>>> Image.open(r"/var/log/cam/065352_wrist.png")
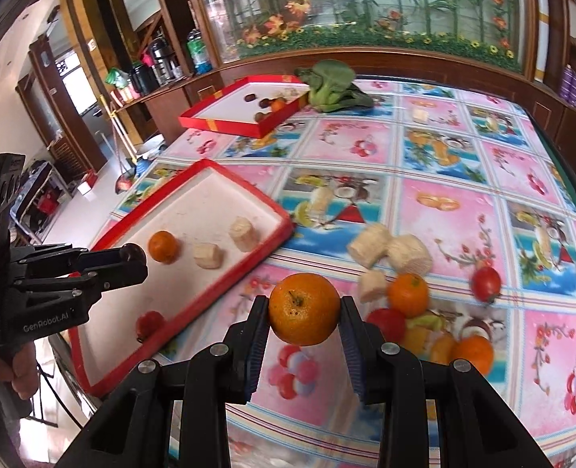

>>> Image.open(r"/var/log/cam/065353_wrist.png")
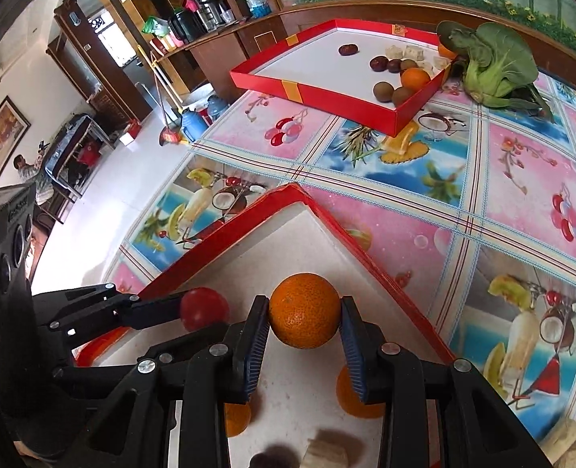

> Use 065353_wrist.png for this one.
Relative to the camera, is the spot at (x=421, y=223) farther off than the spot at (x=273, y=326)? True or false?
true
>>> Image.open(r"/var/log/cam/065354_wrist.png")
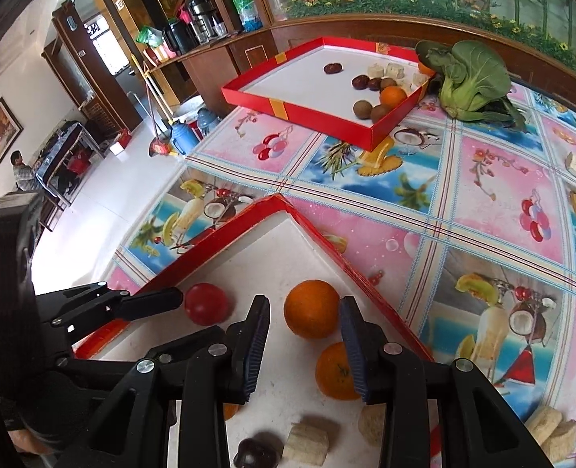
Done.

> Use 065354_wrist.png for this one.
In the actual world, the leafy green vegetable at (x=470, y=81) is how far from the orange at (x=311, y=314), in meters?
0.287
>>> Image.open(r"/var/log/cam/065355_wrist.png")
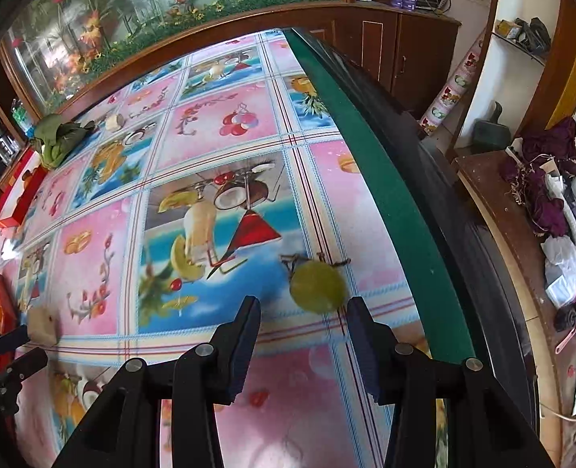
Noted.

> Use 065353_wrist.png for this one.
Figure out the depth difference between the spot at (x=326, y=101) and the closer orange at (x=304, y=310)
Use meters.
0.122
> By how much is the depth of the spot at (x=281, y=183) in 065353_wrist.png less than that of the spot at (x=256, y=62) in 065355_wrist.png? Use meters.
0.098
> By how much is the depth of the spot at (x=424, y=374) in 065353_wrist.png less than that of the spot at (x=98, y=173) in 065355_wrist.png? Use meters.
0.173
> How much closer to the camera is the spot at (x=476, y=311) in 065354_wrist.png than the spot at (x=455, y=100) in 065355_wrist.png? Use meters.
0.748
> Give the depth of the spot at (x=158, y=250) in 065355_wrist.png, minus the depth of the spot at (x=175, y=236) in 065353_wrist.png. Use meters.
-0.056
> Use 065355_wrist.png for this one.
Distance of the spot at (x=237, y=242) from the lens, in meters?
0.157
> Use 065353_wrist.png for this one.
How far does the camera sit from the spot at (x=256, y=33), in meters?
0.960
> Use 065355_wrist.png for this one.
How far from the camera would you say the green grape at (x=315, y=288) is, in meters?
0.114
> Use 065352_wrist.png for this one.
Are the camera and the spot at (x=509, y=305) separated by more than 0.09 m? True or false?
true
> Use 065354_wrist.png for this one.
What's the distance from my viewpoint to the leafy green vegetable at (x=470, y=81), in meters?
0.177
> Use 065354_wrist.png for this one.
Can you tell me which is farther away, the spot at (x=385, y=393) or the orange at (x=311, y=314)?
orange at (x=311, y=314)
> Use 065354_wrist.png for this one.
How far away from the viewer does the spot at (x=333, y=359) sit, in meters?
0.116
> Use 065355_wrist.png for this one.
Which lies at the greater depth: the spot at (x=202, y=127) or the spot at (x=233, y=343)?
spot at (x=202, y=127)
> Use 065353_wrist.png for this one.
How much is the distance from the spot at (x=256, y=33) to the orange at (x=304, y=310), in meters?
1.385
